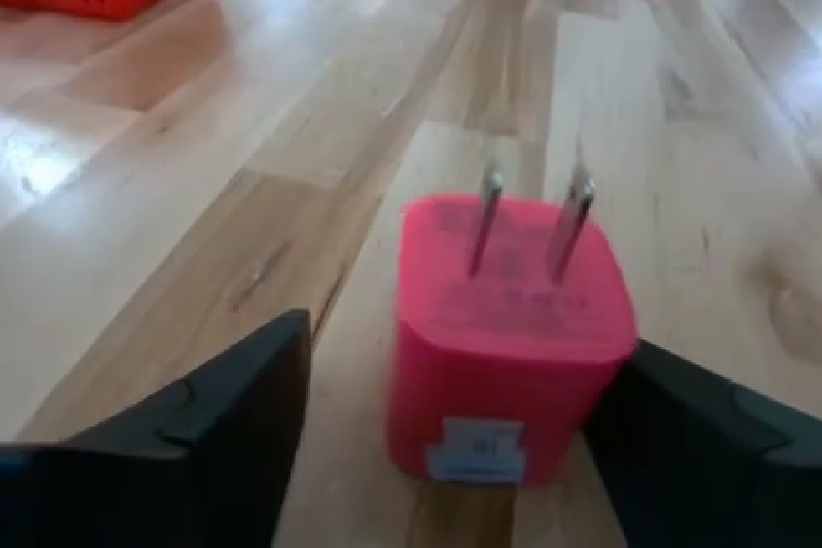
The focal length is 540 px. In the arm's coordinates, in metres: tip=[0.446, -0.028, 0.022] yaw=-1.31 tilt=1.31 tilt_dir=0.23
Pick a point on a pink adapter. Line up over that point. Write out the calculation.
Pink adapter: pixel (514, 322)
Where the gripper would land: (436, 345)
Error right in the image: about 0.004 m
Error up in the image: about -0.023 m, ignoring height (the point only appears above the landing spot because of the viewpoint)
Image right, in the arm's axes = (cos(yaw), sin(yaw)) = (cos(-1.31), sin(-1.31)) = (0.258, -0.966)
Image up, in the arm's axes = (-sin(yaw), cos(yaw)) = (0.966, 0.258)
Move = error right * image right + error up * image up = 0.004 * (0.258, -0.966) + (-0.023) * (0.966, 0.258) = (-0.021, -0.010) m
Goal = tip + move = (0.446, -0.028) + (-0.021, -0.010) = (0.425, -0.038) m
Distance to move = sqrt((-0.021)^2 + (-0.010)^2) = 0.023 m
Lined up already (within 0.02 m)? 0.023 >= 0.02, so no
